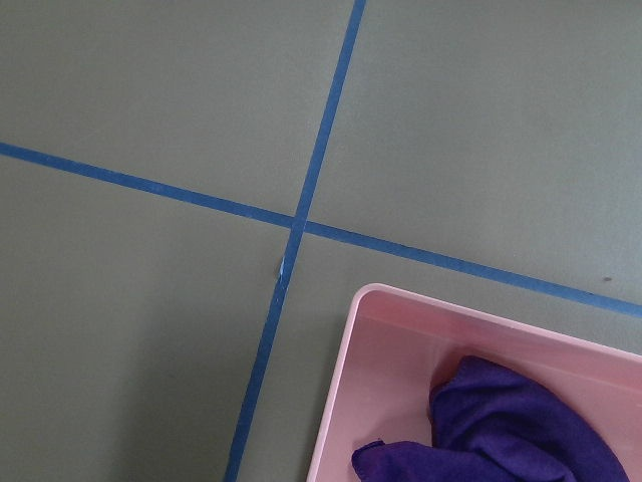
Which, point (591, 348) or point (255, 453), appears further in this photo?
point (255, 453)

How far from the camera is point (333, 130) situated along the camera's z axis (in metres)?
0.405

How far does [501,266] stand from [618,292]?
101 millimetres

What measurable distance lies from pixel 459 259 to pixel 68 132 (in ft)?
1.137

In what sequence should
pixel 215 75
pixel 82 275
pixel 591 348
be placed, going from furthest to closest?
pixel 215 75
pixel 82 275
pixel 591 348

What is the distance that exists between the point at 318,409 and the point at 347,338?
11.4 centimetres

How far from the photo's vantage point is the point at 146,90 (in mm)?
404

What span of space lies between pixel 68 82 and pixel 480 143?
0.364m

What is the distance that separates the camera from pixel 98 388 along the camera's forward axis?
0.349 meters

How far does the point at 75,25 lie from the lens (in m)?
0.415

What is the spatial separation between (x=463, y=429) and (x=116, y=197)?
0.326 meters

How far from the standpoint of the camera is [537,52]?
1.420 ft

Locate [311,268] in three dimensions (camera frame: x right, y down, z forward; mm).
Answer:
(-9, 24, 377)

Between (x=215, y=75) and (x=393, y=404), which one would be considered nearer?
(x=393, y=404)

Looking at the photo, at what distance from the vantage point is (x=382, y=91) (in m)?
0.415

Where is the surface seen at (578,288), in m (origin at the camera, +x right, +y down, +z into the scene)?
(0.213, 0.041, 0.386)

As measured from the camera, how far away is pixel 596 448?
1.109ft

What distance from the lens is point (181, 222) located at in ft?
1.248

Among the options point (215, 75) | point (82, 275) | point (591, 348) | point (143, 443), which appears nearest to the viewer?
point (591, 348)

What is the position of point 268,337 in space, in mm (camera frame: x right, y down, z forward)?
(-42, 77, 364)

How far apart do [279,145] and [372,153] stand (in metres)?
0.081

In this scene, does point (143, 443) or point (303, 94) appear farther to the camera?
point (303, 94)

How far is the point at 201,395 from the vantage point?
352mm
